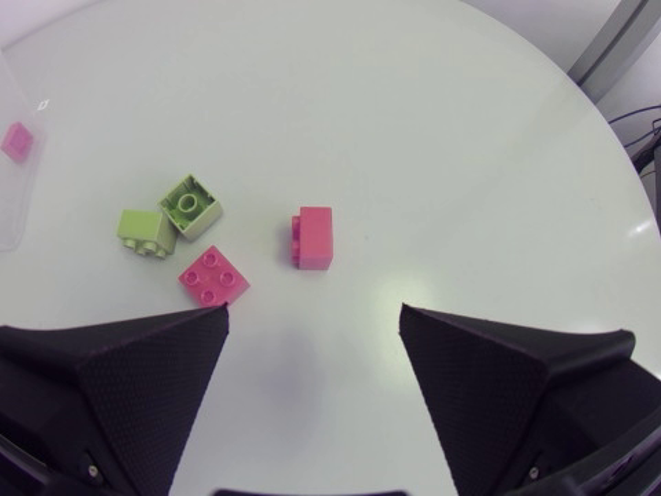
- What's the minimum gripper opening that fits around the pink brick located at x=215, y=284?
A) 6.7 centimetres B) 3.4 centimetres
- B
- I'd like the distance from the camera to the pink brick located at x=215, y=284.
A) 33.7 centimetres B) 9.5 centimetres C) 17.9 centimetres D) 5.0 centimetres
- C
